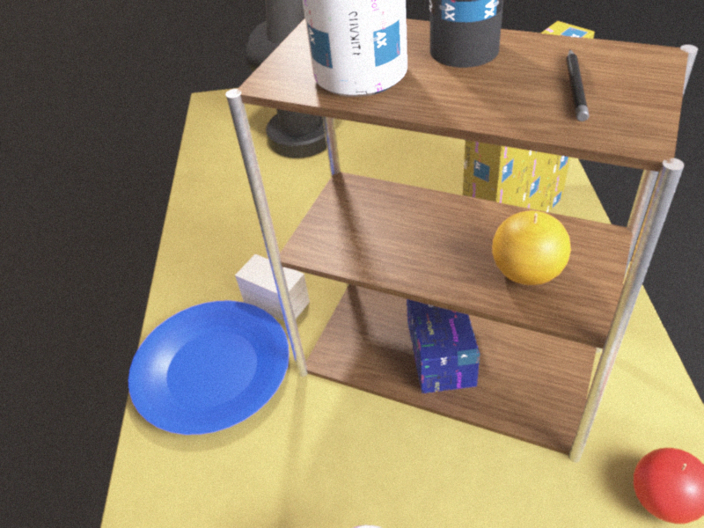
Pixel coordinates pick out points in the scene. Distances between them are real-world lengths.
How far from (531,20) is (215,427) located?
266.1cm

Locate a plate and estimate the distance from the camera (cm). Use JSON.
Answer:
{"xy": [209, 367], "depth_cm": 86.0}

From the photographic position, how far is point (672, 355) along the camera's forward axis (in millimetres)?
815

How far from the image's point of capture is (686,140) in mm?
2208

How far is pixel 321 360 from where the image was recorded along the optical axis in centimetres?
84.6

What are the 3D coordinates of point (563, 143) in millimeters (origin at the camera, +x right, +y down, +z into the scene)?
(151, -86, 459)

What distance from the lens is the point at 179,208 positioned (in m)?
1.104

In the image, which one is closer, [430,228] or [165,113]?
[430,228]

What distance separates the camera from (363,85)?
1.679ft

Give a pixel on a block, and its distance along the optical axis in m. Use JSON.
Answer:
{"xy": [264, 288], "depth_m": 0.876}

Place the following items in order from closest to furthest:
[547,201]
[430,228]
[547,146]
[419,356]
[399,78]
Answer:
[547,146], [399,78], [430,228], [419,356], [547,201]

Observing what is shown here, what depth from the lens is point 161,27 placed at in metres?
3.178

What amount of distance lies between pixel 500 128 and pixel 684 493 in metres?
0.419

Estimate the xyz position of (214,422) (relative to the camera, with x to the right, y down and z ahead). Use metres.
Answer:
(-0.169, 0.195, 0.789)

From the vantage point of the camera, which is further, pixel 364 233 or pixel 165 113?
pixel 165 113

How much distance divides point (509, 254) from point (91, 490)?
129.6 cm

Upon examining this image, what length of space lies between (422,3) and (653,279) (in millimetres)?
1919

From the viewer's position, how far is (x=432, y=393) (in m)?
0.797

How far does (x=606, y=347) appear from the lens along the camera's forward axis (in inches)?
22.71
